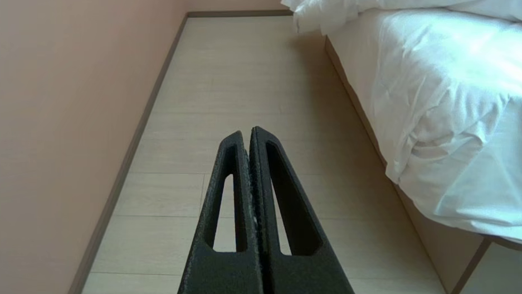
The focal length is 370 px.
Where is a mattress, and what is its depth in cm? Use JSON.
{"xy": [458, 76], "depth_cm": 53.9}
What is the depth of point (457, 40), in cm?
59.6
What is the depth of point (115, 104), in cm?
114.3
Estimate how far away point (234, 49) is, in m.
2.117
